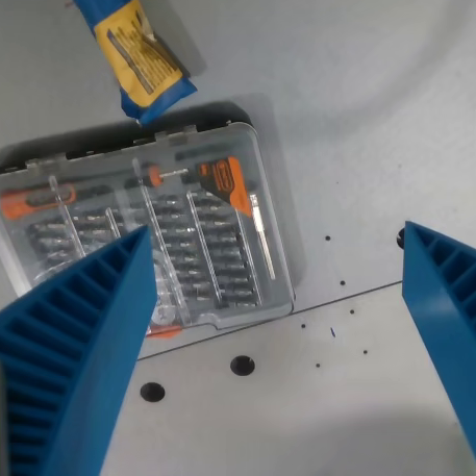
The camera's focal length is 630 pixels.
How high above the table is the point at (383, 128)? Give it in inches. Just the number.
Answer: 0.0
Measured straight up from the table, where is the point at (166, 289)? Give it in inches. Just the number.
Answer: 0.8
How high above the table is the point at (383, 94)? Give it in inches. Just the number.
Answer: 0.0
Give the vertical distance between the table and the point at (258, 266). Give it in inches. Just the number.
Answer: 0.9
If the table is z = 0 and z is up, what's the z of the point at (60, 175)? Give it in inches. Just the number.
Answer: 0.7
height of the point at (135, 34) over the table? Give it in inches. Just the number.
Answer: 1.2
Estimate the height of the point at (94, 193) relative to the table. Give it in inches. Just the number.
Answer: 0.7
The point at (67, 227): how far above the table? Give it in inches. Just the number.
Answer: 0.8
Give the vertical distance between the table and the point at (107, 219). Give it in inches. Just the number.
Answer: 0.7
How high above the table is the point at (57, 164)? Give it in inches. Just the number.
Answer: 0.6
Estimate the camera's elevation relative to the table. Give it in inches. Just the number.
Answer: 14.8
